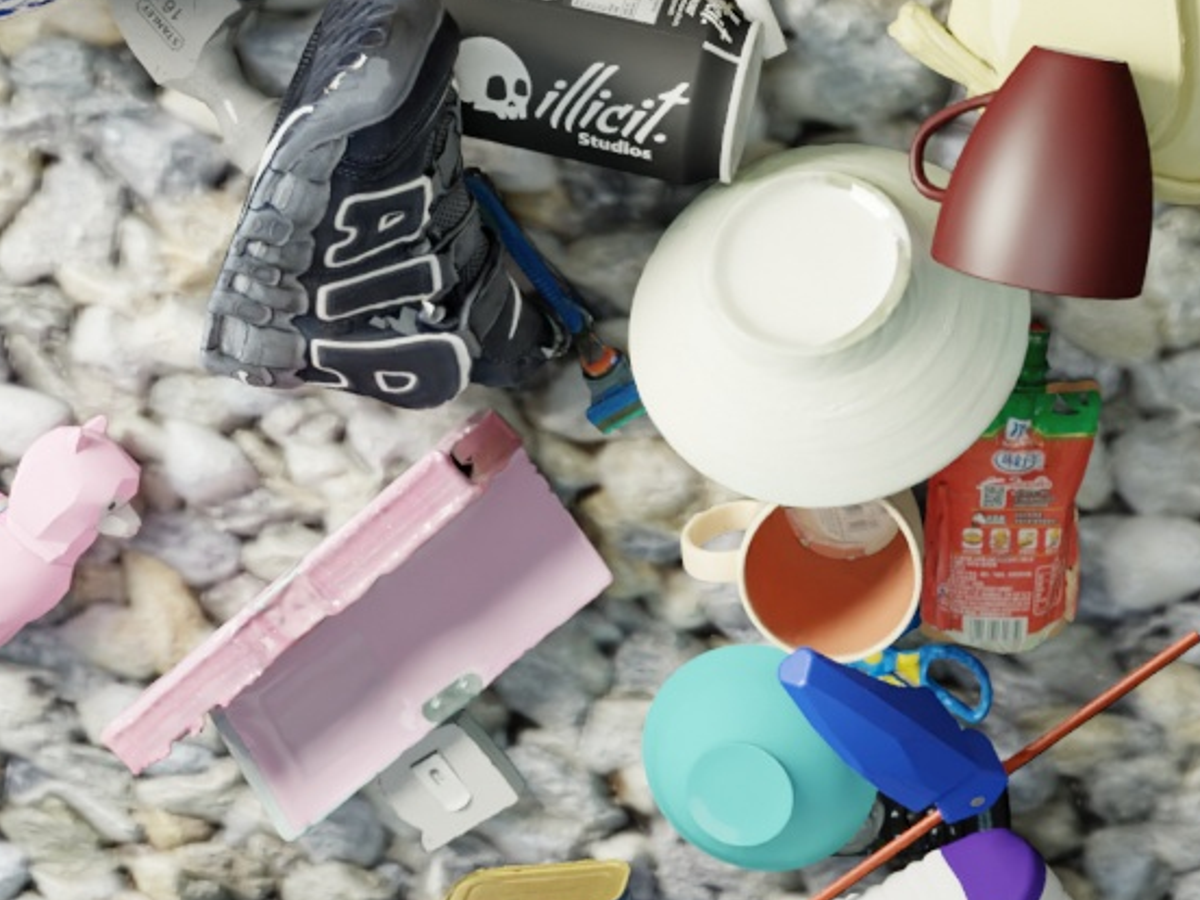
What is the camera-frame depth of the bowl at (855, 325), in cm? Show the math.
Opposite edges: (627, 325), (1030, 325)
True size across the view ≈ 17.1 cm
Size in the image = 1030 - 627 = 403 px
Focal length ≈ 1990 px
Depth = focal length × true size / size in the image = 1990 × 17.1 / 403 = 84.4 cm
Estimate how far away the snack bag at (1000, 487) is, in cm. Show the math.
Opposite edges: (1035, 323), (994, 651)
True size across the view ≈ 15.4 cm
Size in the image = √((1035 - 994)² + (651 - 323)²) = 331 px
Depth = focal length × true size / size in the image = 1990 × 15.4 / 331 = 92.6 cm
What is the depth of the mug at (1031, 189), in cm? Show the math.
Opposite edges: (1038, 46), (1040, 293)
True size across the view ≈ 9.9 cm
Size in the image = √((1040 - 1038)² + (293 - 46)²) = 247 px
Depth = focal length × true size / size in the image = 1990 × 9.9 / 247 = 79.8 cm
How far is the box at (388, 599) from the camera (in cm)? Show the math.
Opposite edges: (131, 772), (523, 444)
True size across the view ≈ 24.5 cm
Size in the image = √((523 - 131)² + (772 - 444)²) = 511 px
Depth = focal length × true size / size in the image = 1990 × 24.5 / 511 = 95.4 cm
